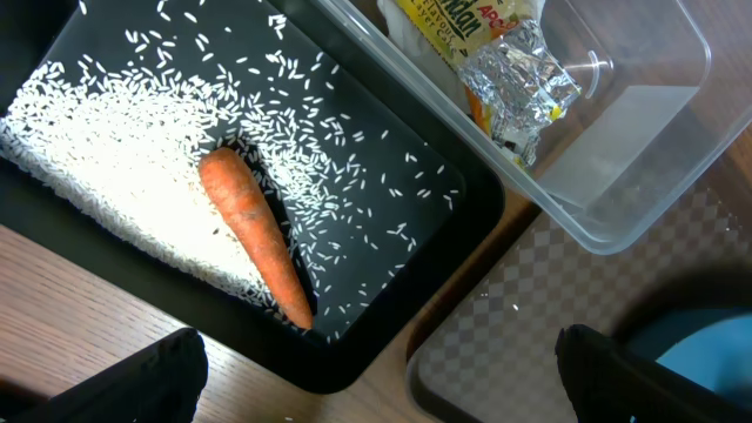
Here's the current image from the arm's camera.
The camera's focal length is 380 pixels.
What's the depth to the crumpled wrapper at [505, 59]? About 21.5 centimetres
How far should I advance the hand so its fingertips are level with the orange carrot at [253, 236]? About 13.2 centimetres
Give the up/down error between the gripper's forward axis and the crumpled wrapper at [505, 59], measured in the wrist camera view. Up: 5.5 centimetres
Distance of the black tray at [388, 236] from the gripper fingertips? About 17.9 centimetres
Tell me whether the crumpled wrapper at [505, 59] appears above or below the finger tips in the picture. Above
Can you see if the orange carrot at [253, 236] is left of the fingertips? Yes
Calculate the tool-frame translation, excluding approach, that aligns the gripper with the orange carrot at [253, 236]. Left: 7.6 centimetres, down: 4.4 centimetres
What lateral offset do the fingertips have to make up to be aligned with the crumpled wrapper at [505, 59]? Right: 7.3 centimetres
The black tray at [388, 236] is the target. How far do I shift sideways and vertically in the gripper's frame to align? Right: 0.7 centimetres, down: 6.3 centimetres
